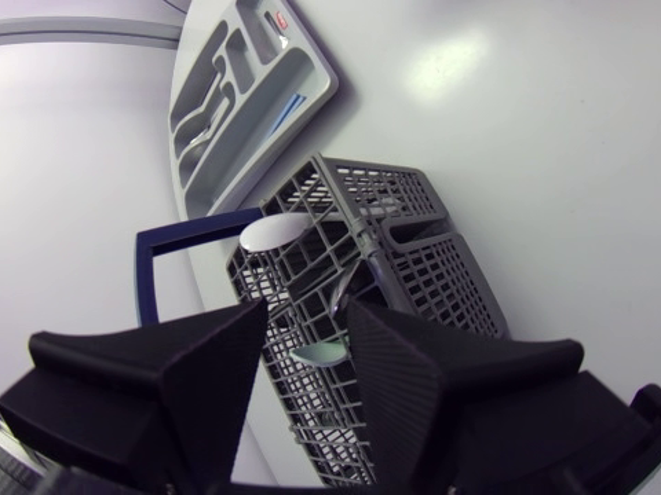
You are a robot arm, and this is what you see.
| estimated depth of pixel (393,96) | 25.3 cm. |
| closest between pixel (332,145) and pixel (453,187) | Pixel (453,187). |
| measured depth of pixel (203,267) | 60.7 cm. |
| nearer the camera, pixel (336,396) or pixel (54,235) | Pixel (336,396). |
